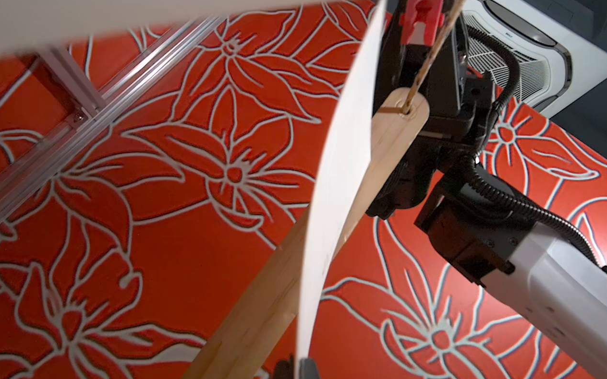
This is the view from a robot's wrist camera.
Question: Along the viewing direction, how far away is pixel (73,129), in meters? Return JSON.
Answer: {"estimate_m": 0.501}

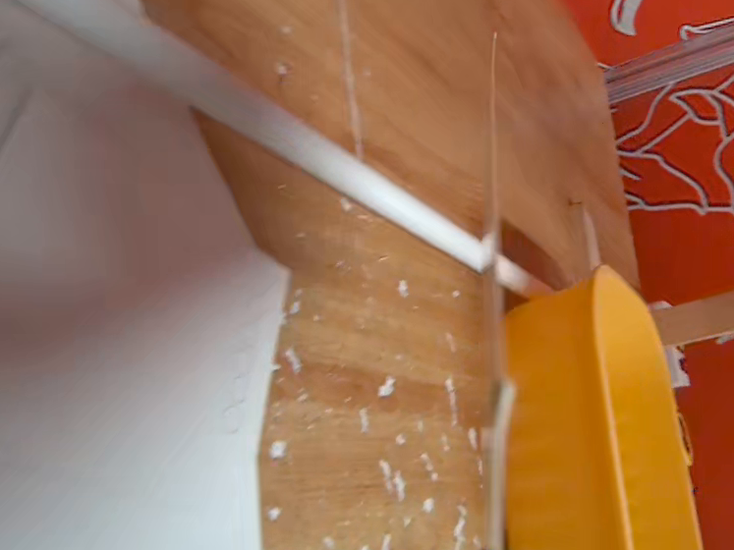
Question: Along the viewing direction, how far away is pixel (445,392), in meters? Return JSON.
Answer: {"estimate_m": 0.305}

